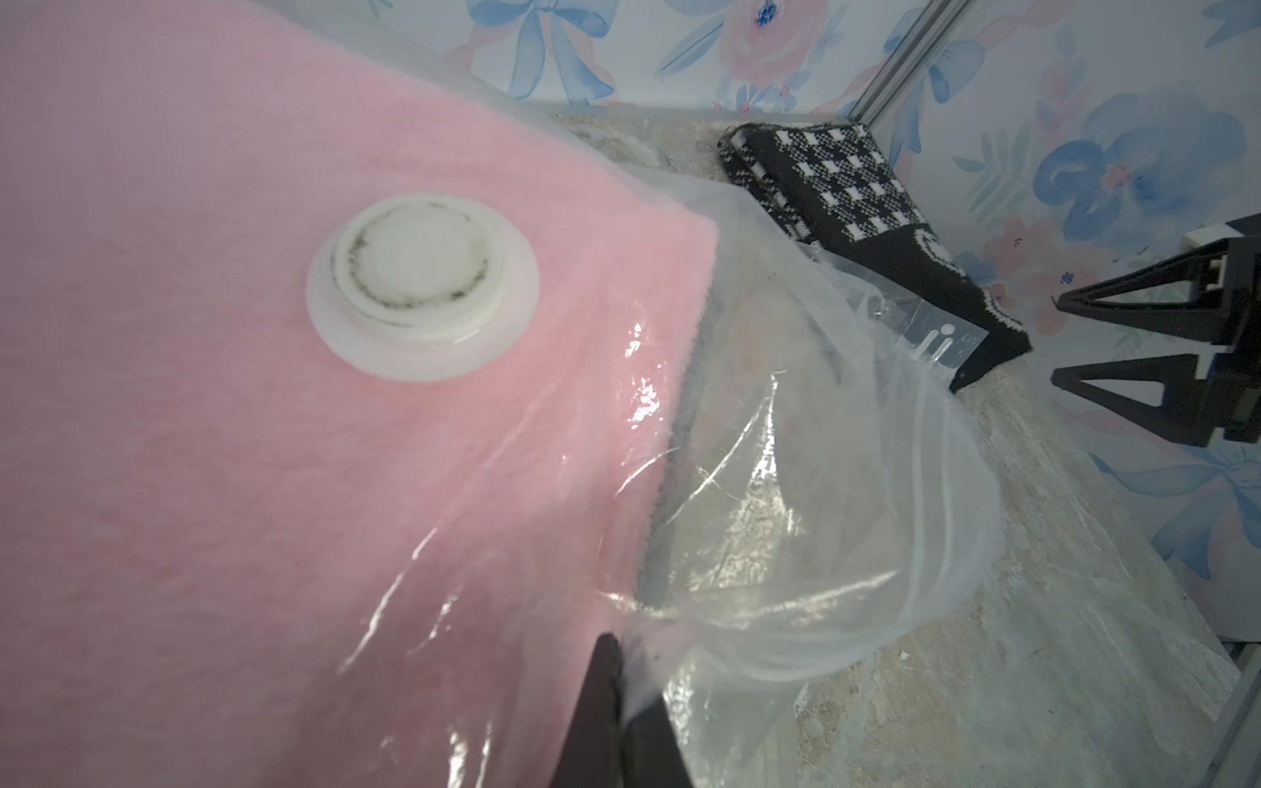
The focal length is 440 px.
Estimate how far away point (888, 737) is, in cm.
29.1
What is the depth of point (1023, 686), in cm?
34.1
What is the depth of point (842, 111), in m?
0.652
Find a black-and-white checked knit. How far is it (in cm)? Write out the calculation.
Pixel: (816, 173)
Opposite edges: (767, 124), (1013, 357)
Size in the image = √((1013 − 767)² + (357 − 124)²) = 339 px
Physical size ≈ 33.5 cm
Depth = focal length × physical size ÷ size in the image = 440 × 33.5 ÷ 339 = 43.5 cm
